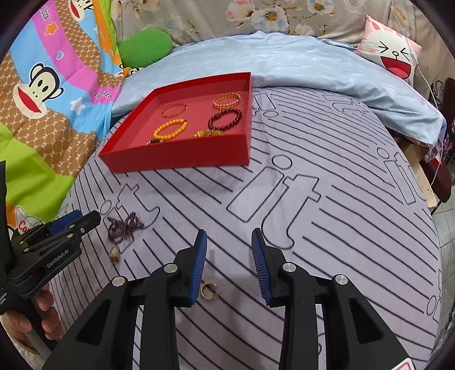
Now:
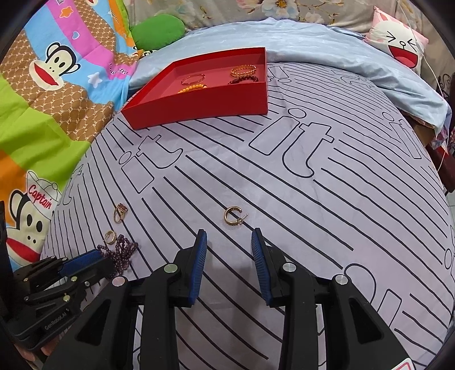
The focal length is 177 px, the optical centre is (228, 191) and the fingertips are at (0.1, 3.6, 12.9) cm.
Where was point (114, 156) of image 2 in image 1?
[96, 203]
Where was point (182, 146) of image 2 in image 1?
[159, 204]
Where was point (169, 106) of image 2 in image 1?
[145, 155]
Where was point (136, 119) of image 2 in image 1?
[114, 164]
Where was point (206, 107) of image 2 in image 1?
[185, 157]
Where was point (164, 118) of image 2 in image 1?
[142, 165]
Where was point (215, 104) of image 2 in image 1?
[193, 155]
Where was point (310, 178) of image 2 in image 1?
[289, 250]
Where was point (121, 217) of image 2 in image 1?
[114, 266]
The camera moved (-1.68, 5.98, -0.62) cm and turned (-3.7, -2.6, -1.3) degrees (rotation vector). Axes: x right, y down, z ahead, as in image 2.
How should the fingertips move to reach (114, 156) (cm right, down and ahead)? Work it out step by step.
In image 1: (96, 203)
Lens distortion: too large to triangulate
Estimated depth: about 25.3 cm
Right of the camera: about -19.5 cm
Down from the camera: about -6.0 cm
Offset = (right, down, depth) - fingertips = (-19.5, -6.0, 25.3) - (0.1, 3.6, 12.9) = (-19.6, -9.6, 12.4) cm
Is that point where the fingertips would close? no
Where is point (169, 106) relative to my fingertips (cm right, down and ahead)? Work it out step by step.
In image 1: (145, 155)
Lens distortion: too large to triangulate
Estimated depth: about 22.8 cm
Right of the camera: about -8.7 cm
Down from the camera: about -12.6 cm
Offset = (right, down, depth) - fingertips = (-8.7, -12.6, 22.8) - (0.1, 3.6, 12.9) = (-8.8, -16.2, 9.9) cm
Is that point where the fingertips would close? no
